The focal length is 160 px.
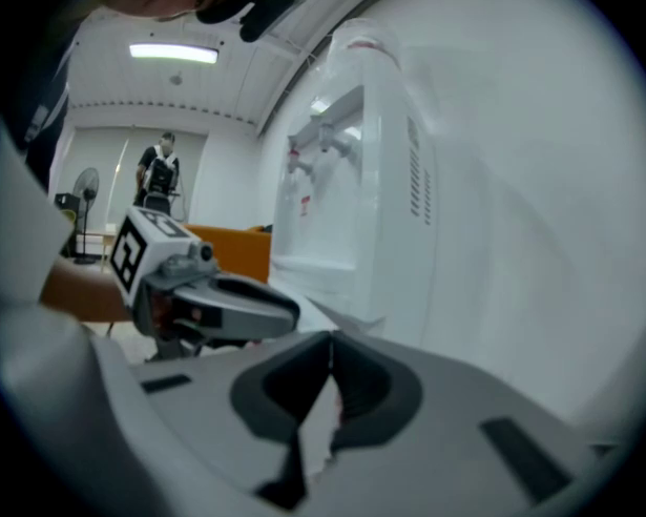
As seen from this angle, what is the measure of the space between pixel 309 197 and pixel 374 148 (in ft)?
0.585

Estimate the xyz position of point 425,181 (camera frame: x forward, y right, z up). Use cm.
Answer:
(26.1, 20.6, 15.5)

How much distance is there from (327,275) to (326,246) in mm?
79

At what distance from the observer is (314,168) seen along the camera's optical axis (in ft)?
1.002

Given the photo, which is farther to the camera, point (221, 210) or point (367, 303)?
point (221, 210)

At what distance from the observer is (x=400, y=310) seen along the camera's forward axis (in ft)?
0.711

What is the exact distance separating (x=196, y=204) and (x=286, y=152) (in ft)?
9.605

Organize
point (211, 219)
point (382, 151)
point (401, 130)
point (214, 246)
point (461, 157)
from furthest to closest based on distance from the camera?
1. point (211, 219)
2. point (214, 246)
3. point (461, 157)
4. point (401, 130)
5. point (382, 151)

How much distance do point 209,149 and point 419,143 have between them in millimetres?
3550

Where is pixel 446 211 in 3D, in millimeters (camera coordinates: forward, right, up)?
(305, 294, 110)

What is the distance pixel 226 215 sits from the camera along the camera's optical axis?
8.366 ft

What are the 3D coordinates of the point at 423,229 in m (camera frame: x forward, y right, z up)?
(0.258, 0.187, 0.053)

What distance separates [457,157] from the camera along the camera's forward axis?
0.882 feet

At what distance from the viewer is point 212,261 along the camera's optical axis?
0.539 feet

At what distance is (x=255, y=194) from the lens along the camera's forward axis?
2.491 metres

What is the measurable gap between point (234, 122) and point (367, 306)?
4019 millimetres

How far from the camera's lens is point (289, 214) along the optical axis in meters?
0.365

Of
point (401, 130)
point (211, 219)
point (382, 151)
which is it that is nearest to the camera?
point (382, 151)

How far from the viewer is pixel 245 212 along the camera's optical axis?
2.714 meters

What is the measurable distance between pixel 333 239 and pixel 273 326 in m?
0.168

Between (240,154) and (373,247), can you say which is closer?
(373,247)

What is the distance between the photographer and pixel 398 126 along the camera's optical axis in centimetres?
18.2

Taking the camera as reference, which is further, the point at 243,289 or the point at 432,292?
the point at 432,292
